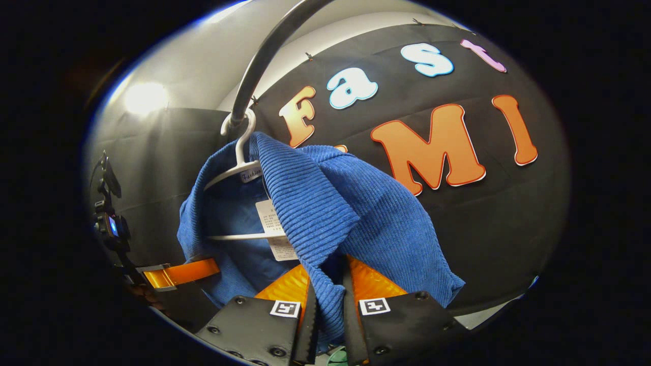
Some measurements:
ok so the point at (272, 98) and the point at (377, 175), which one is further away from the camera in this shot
That would be the point at (272, 98).
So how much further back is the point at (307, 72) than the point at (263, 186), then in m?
It's 0.508 metres deeper.
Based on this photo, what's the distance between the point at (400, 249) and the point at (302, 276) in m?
That's roughly 0.096 metres.
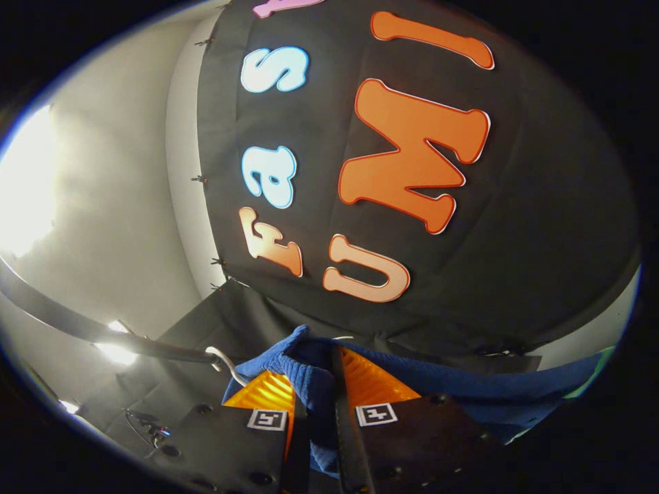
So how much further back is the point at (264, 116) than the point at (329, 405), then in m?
It's 0.462 metres deeper.
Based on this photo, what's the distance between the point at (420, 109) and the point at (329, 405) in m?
That's roughly 0.541 metres.
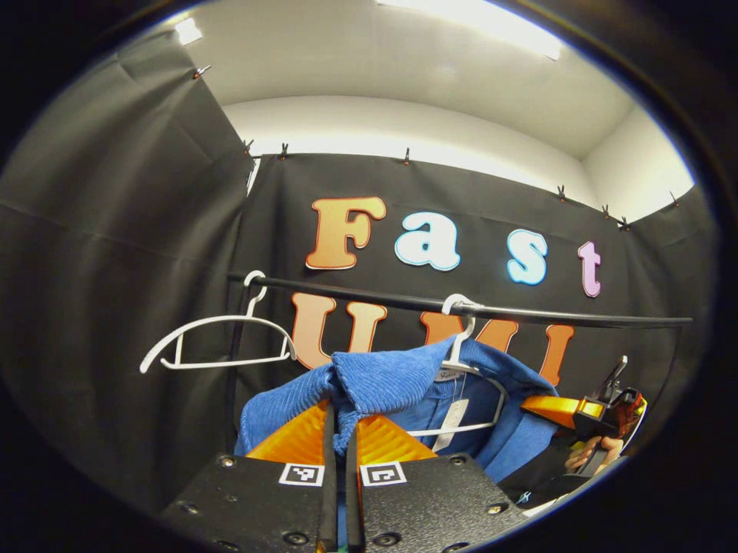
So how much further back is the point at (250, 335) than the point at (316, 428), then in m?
It's 0.705 metres deeper.
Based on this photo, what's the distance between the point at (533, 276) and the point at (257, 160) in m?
That's roughly 1.325 metres.
